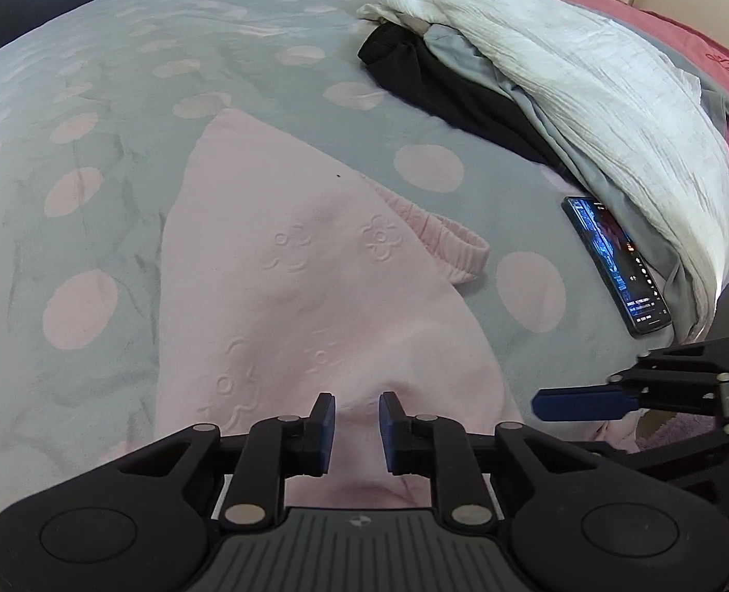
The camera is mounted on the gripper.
> What's the extra depth of pixel (674, 330) beyond pixel (325, 276), in cm?
9.7
> Pixel (131, 292) is how far from the camera, in cm?
25.0
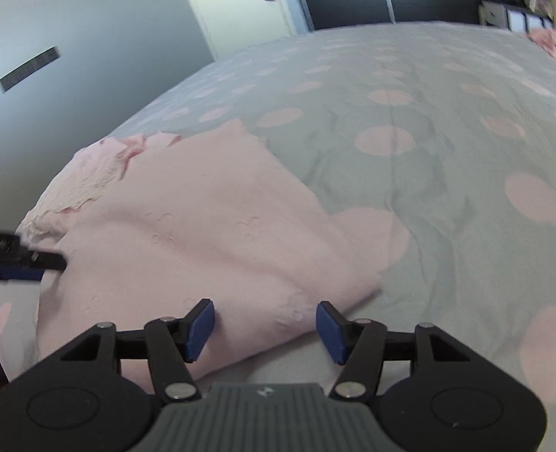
> What's the extra depth of pixel (366, 140) beyond pixel (126, 283), in cm?
13.5
> Pixel (212, 258) is how far from the camera, in cm?
19.3
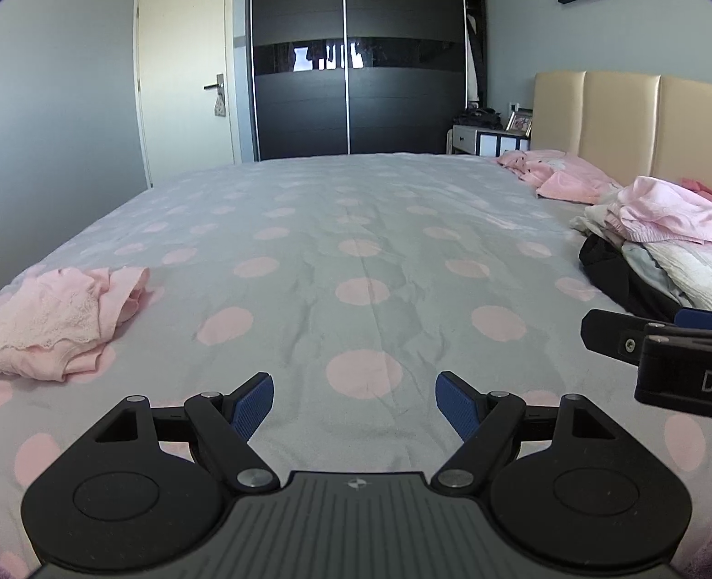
> What's the extra depth of pixel (461, 57) beyond pixel (106, 292), in cm?
169.2
> Pixel (421, 156) is how far from the camera, in cm?
151.4
